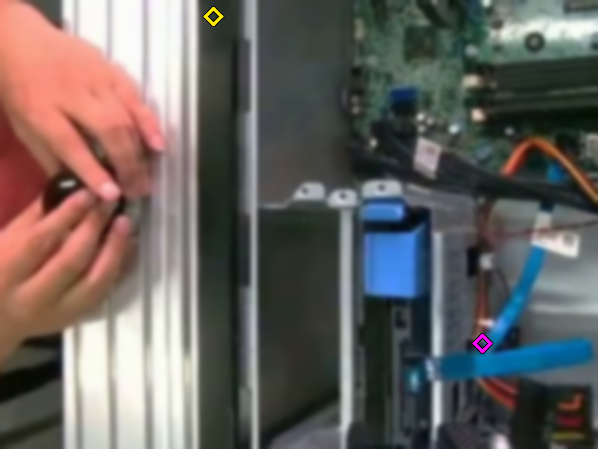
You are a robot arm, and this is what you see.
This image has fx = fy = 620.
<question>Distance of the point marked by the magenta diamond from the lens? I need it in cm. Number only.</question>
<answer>30.5</answer>
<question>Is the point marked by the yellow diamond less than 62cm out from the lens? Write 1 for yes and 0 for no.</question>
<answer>1</answer>
